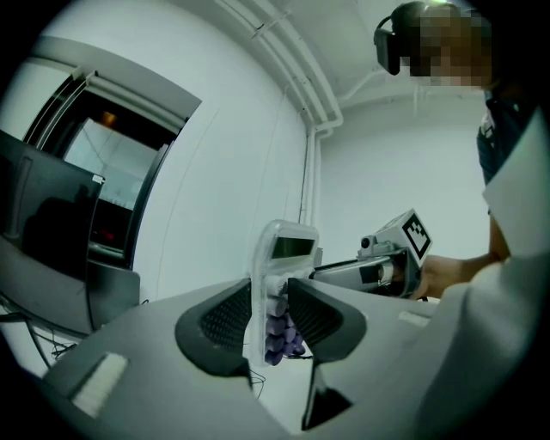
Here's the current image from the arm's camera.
Between the spot at pixel column 328, row 131 and the spot at pixel column 192, row 125, which is nearer the lens?

The spot at pixel column 192, row 125

Please report the distance between the lens and the spot at pixel column 337, row 199. Roughly is fine.

52 inches

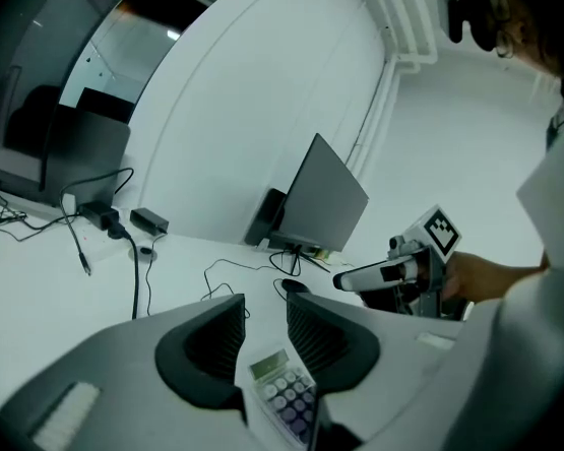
Between the spot at pixel column 311, row 290 and the spot at pixel column 377, row 210, which is nearer the lens?

The spot at pixel column 311, row 290

Please report the distance between the lens and the spot at pixel column 209, row 130. Roughly is fine.

16 inches

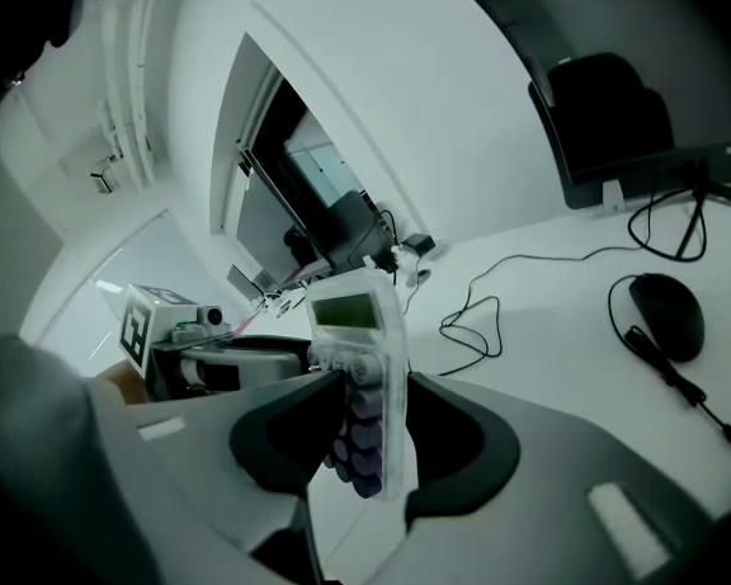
Between the spot at pixel column 454, row 256 and the spot at pixel column 470, row 302, which is nearer the lens?

The spot at pixel column 470, row 302

Please report the distance between the lens and the spot at pixel column 270, row 230. Roughly is fine.

24 inches

